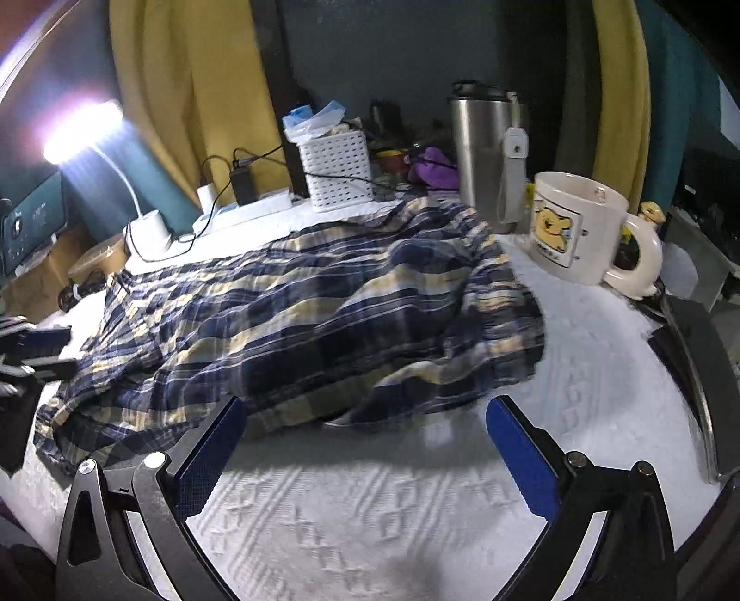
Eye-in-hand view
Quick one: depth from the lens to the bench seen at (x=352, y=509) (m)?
Looks like 0.115 m.
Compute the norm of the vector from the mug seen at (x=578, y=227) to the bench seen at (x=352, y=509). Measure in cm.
Just about 25.0 cm.
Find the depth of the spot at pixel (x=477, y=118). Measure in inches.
About 8.1 in from the camera.
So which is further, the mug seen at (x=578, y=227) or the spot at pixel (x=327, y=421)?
I think the mug seen at (x=578, y=227).
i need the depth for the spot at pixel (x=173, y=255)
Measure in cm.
Around 39.8 cm.
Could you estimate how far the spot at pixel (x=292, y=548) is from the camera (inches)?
It's 3.9 in away.
